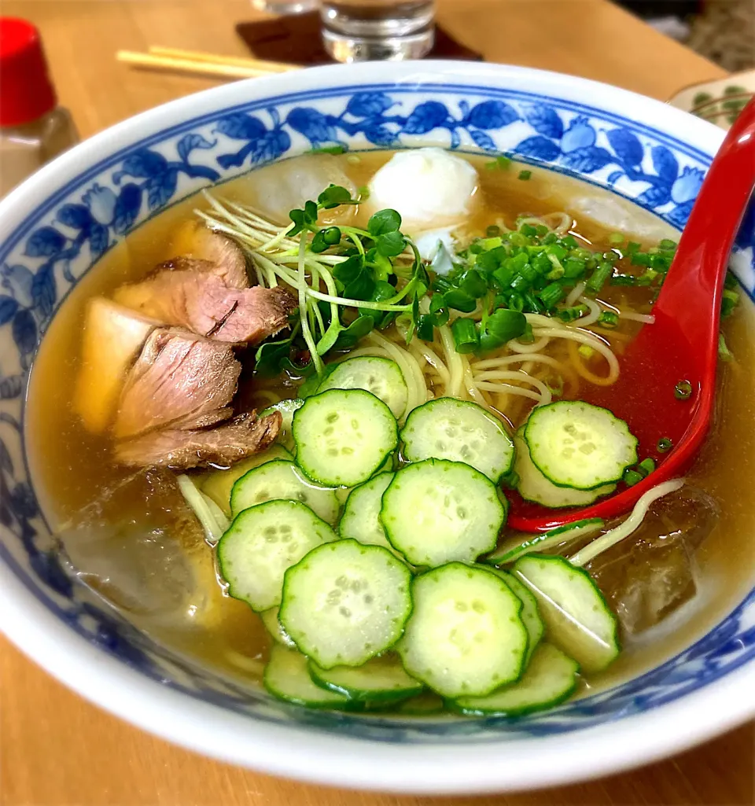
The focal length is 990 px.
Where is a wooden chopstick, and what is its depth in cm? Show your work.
Location: (196, 65)
Opposite edges: (116, 57), (297, 68)
Apparent size = √((297 - 116)² + (68 - 57)²) = 181 px
Physical size ≈ 7.8 cm
Depth = focal length · physical size / apparent size = 990 · 7.8 / 181 = 42.7 cm
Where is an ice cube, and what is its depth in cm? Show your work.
Location: (656, 561)
Opposite edges: (619, 619), (702, 491)
Apparent size = √((702 - 619)² + (619 - 491)²) = 153 px
Physical size ≈ 3.9 cm
Depth = focal length · physical size / apparent size = 990 · 3.9 / 153 = 25.2 cm
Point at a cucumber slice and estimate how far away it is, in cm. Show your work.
Location: (464, 632)
Opposite edges: (450, 562), (475, 695)
Apparent size = √((475 - 450)² + (695 - 562)²) = 135 px
Physical size ≈ 3.0 cm
Depth = focal length · physical size / apparent size = 990 · 3.0 / 135 = 22.0 cm
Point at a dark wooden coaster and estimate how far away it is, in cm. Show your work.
Location: (308, 40)
Opposite edges: (236, 31), (480, 55)
Apparent size = √((480 - 236)² + (55 - 31)²) = 245 px
Physical size ≈ 10.9 cm
Depth = focal length · physical size / apparent size = 990 · 10.9 / 245 = 44.0 cm
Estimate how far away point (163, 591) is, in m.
0.243
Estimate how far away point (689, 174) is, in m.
0.313
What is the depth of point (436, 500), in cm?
24.0
